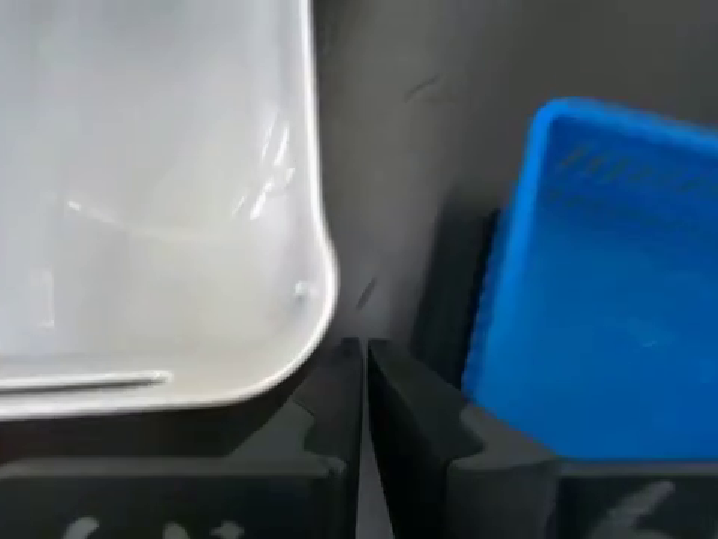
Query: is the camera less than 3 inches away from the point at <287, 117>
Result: No
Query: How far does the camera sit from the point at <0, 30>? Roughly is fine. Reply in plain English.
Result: About 7 inches.
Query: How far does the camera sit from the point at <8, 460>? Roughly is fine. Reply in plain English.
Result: Close to 6 inches.
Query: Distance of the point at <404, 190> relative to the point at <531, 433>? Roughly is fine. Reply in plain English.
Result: roughly 4 inches
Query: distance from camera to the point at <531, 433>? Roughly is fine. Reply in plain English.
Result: About 7 inches from the camera.
